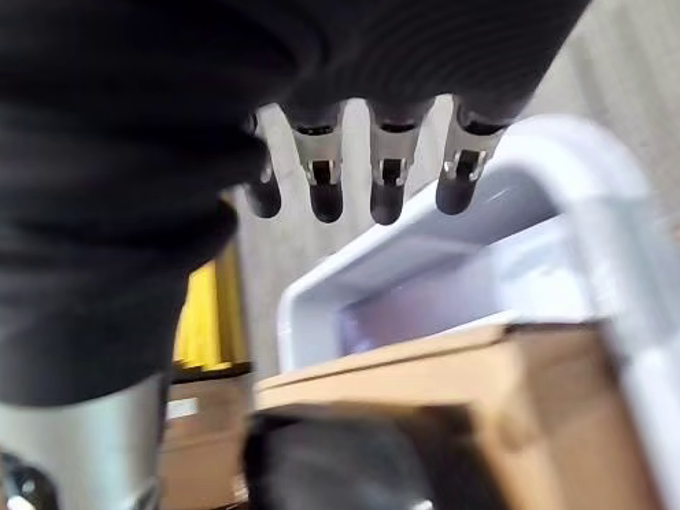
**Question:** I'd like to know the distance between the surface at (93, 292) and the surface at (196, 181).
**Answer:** 0.023 m

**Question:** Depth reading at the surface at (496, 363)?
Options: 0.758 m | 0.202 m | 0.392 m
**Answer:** 0.202 m

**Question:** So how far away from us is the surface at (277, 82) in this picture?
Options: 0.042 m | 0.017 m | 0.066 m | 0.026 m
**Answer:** 0.066 m

